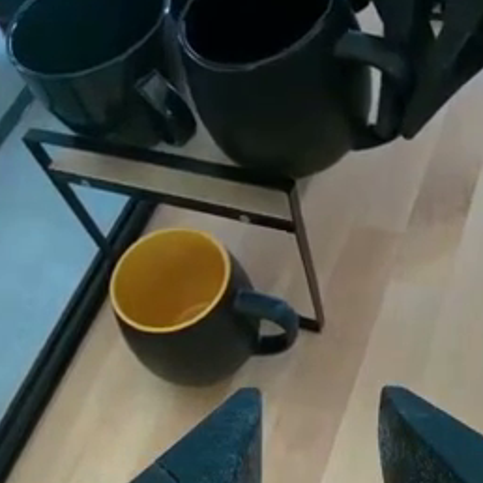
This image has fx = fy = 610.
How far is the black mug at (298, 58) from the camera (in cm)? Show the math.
Real span ~ 9.6 cm
Edges: (210, 129), (353, 14)
Span in pixels = sqrt((353 - 210)**2 + (129 - 14)**2) = 184 px
Distance = focal length * real span / span in pixels = 610 * 9.6 / 184 = 31.8 cm
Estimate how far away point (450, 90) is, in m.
0.315
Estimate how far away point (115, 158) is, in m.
0.415
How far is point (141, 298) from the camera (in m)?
0.452
